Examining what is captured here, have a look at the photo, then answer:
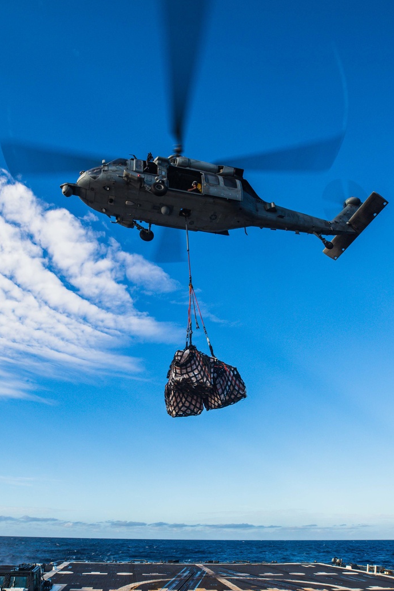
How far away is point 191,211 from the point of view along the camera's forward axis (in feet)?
61.6

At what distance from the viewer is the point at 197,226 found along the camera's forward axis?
1949 cm

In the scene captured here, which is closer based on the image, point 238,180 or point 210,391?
point 210,391

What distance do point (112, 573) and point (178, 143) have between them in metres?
29.9

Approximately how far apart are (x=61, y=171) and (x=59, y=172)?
78 mm

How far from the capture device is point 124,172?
17487mm

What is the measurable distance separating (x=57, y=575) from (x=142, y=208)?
26.3 meters

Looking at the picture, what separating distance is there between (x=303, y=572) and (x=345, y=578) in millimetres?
3776

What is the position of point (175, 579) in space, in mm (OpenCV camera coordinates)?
(-1559, 20295, 26813)

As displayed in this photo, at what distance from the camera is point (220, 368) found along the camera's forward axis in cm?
1626

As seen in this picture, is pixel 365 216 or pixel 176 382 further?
pixel 365 216

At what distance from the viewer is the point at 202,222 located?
63.7 ft

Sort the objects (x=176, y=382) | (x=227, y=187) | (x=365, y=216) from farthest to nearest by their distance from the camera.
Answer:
(x=365, y=216) > (x=227, y=187) > (x=176, y=382)

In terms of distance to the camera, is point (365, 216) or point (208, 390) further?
point (365, 216)

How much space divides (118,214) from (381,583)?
102 feet

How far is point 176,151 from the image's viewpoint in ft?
60.6

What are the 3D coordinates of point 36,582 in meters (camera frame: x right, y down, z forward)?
(-8.52, 15.10, 19.37)

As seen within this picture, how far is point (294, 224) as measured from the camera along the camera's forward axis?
2203cm

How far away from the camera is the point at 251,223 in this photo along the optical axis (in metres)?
20.7

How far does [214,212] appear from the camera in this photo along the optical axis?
754 inches

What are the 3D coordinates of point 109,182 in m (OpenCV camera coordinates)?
(-3.75, -4.76, 17.51)

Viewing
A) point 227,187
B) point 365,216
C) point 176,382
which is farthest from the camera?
point 365,216

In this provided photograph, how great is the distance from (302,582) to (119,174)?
97.5ft
